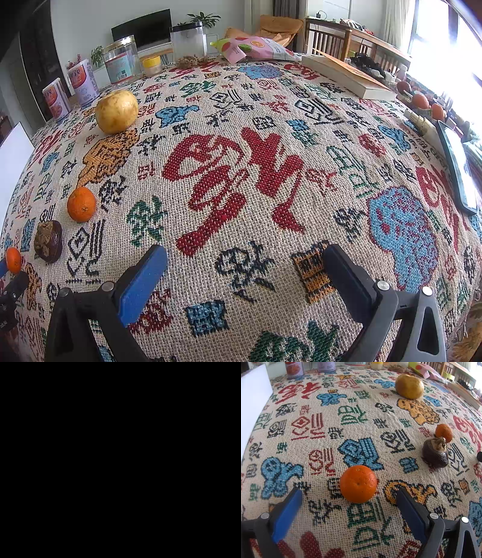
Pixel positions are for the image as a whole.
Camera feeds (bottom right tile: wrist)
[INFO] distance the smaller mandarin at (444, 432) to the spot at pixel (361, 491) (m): 0.155
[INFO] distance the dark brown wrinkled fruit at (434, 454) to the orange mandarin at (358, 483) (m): 0.096
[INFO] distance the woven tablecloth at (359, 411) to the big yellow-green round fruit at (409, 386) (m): 0.129
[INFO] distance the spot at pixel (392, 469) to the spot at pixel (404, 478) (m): 0.017
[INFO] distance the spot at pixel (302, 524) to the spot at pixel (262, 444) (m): 0.136
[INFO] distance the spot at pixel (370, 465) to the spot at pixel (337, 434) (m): 0.062
